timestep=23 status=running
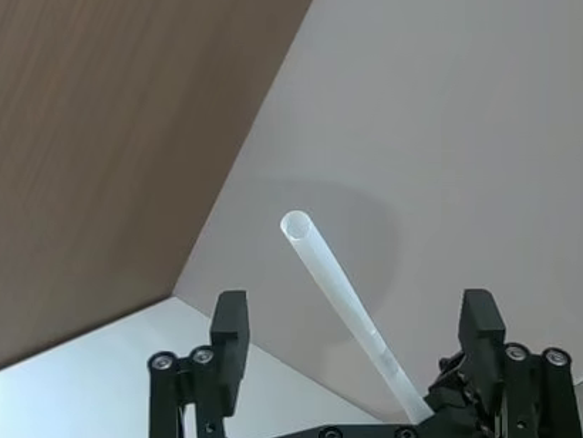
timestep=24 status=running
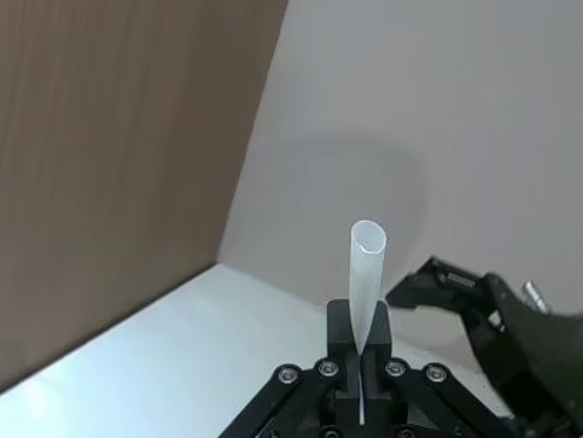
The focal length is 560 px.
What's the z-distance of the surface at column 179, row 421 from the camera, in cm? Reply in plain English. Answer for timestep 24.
52.5 centimetres.
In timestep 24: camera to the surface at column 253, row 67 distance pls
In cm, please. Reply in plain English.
About 71.0 centimetres from the camera.
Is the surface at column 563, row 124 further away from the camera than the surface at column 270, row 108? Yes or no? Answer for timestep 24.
No
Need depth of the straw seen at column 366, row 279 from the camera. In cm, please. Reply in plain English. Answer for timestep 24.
I'd estimate 15.0 centimetres.
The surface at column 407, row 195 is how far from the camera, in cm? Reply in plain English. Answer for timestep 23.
I'd say 70.1 centimetres.
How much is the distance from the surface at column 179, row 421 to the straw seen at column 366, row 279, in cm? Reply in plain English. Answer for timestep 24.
The distance is about 42.8 centimetres.
